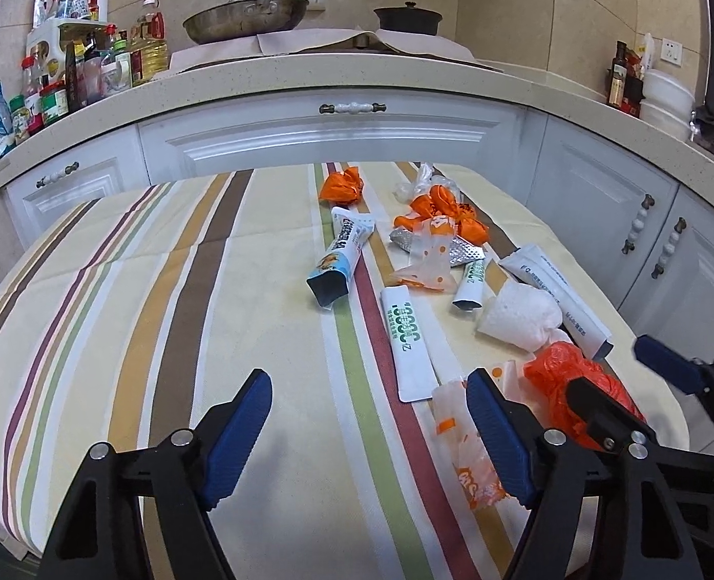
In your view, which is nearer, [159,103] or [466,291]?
[466,291]

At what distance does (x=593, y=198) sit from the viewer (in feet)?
1.533

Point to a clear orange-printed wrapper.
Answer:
[467,454]

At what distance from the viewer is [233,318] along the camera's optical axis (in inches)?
8.43

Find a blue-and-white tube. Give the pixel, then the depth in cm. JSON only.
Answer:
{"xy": [341, 255], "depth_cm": 21.1}

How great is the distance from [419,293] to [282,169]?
329 mm

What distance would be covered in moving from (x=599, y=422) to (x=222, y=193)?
44.6 centimetres

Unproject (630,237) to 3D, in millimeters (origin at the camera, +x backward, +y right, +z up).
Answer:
(-378, 457, 91)

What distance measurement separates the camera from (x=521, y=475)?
6.1 cm

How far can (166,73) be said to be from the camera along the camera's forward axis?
15.75 inches

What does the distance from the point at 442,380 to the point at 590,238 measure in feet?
1.780

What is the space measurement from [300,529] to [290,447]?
0.044 metres

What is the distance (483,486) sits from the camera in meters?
0.106

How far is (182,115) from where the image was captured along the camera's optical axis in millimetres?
418

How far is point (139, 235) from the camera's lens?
0.311 meters

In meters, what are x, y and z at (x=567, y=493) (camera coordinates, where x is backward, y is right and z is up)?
(-0.048, 0.046, -0.045)

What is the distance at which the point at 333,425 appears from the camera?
0.157 m

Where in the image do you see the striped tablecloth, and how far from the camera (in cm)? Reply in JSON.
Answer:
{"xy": [165, 296], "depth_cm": 23.0}

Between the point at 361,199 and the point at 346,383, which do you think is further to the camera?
the point at 361,199

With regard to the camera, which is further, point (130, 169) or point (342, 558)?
point (130, 169)
